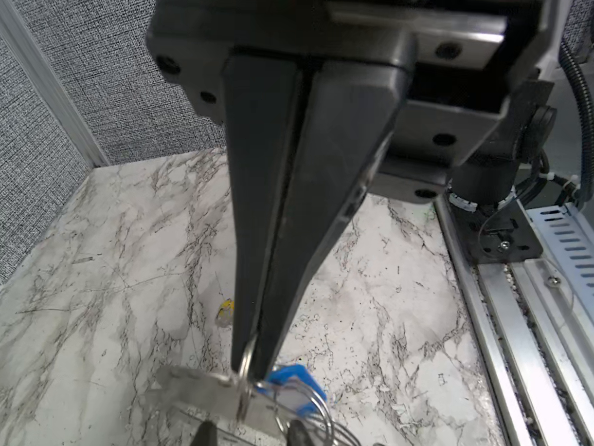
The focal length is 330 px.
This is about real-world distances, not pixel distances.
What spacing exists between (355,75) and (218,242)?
0.430 meters

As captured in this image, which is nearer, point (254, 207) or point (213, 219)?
point (254, 207)

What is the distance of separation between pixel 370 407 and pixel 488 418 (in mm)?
92

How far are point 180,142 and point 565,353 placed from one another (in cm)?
74.7

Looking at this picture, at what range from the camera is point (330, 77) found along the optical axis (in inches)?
3.23

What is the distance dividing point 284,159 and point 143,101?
754 millimetres

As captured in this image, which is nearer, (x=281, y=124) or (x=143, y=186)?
(x=281, y=124)

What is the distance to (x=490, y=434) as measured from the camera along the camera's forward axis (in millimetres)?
277

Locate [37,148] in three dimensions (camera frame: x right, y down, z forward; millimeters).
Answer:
(-564, -152, 644)

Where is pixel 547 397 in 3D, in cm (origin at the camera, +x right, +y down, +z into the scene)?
(20.4, 13.7, 29.5)

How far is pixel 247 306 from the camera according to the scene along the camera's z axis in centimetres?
8.7

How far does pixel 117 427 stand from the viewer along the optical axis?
1.015ft

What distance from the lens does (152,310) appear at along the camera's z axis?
1.357ft

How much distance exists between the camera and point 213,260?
1.520 feet

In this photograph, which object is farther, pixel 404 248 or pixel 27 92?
pixel 27 92

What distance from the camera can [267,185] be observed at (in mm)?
84

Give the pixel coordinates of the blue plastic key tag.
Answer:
[293, 377]

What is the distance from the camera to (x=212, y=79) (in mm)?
99
